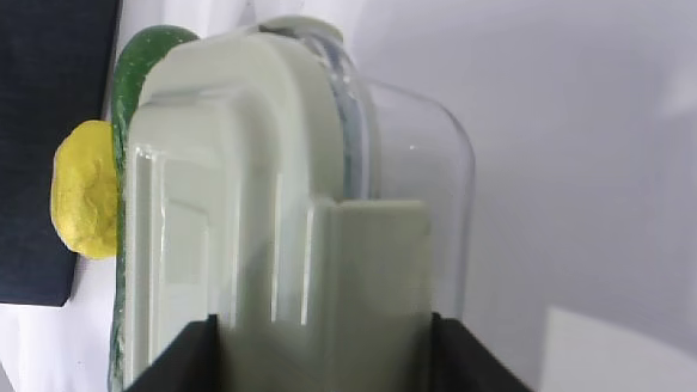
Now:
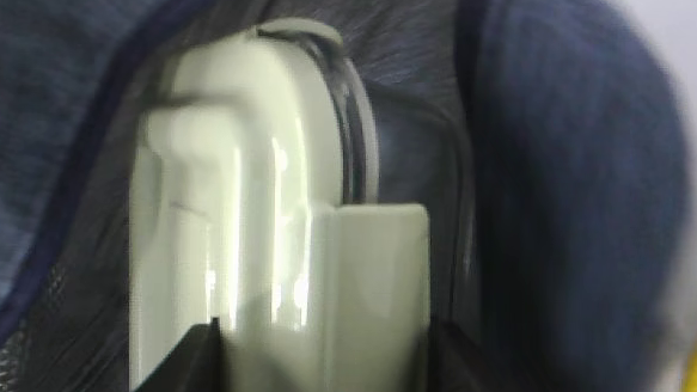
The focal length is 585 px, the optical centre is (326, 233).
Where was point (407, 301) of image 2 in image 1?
moved
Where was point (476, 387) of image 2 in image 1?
on the gripper
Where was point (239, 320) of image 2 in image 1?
moved
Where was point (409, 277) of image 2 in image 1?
moved
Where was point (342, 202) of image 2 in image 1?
moved
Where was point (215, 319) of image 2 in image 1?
moved
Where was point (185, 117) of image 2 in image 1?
moved
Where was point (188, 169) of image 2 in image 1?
moved
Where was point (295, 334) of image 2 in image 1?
moved
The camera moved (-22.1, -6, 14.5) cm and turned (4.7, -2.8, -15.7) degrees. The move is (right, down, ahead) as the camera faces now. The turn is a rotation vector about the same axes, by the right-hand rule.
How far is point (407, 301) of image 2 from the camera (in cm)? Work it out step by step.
Same point in image 1: it moved, so can't triangulate
Depth by eye ~ 10.0 cm
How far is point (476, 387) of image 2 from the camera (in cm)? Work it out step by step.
Same point in image 1: it moves with the camera, so can't triangulate
Depth by eye ~ 8.8 cm
